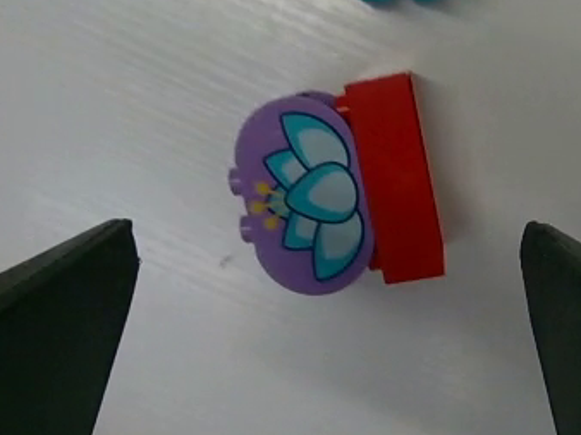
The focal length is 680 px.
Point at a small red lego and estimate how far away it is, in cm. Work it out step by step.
Location: (377, 109)
Edge pixels: (371, 79), (410, 281)
Apparent size = sqrt((410 - 371)**2 + (281 - 79)**2) = 206 px
Physical size ~ 6.3 cm
Depth = focal length * physical size / apparent size = 680 * 6.3 / 206 = 20.8 cm
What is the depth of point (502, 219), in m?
0.23
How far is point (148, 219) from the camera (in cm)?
24.8
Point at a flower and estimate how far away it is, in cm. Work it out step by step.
Location: (315, 195)
Edge pixels: (291, 114), (332, 277)
Apparent size = sqrt((332 - 291)**2 + (277 - 114)**2) = 168 px
Physical size ~ 5.2 cm
Depth = focal length * physical size / apparent size = 680 * 5.2 / 168 = 21.0 cm
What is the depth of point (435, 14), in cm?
22.6
